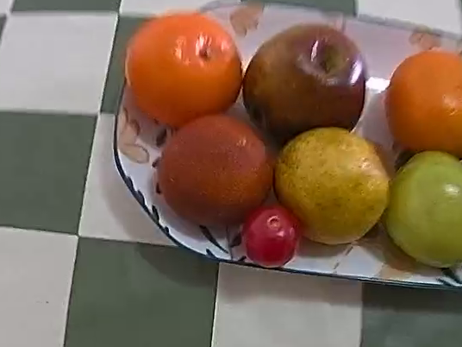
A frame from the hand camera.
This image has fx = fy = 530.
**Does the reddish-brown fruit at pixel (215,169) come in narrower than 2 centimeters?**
Nope.

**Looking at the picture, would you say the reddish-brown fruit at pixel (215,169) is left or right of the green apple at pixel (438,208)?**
left

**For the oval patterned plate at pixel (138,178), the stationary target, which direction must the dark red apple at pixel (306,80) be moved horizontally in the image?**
left

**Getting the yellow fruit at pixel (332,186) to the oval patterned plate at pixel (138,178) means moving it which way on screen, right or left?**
left

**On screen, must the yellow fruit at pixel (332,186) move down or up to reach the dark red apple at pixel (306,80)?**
up

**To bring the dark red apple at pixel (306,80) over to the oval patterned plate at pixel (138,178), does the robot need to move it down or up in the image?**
down

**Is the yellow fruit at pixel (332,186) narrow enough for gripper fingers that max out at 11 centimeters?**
Yep.

